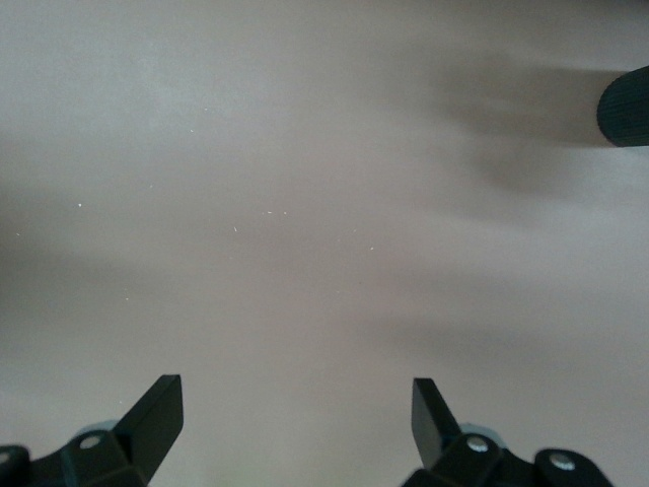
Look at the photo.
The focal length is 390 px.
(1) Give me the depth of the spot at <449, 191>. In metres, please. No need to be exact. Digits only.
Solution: 0.54
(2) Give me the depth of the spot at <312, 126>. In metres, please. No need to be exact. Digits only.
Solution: 0.52
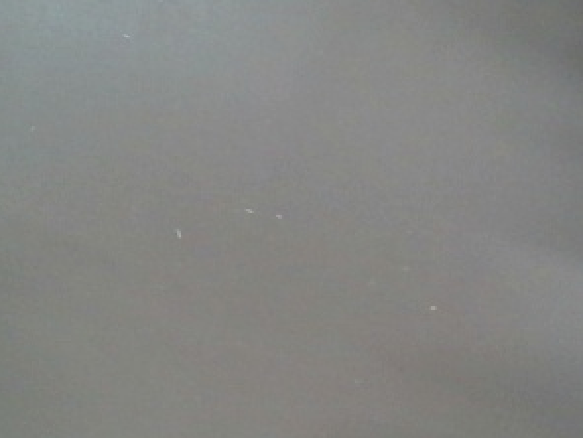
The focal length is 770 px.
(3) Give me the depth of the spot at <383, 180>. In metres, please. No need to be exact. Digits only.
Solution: 0.54
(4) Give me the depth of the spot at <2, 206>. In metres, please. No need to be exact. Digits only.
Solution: 0.56
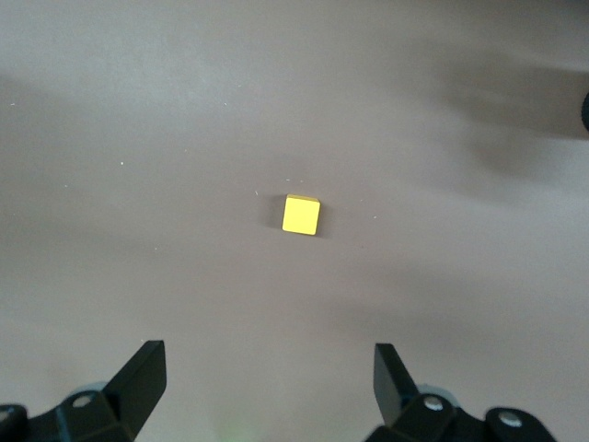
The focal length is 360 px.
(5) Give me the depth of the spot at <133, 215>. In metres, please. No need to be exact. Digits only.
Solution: 0.58
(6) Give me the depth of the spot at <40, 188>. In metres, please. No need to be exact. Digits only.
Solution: 0.57
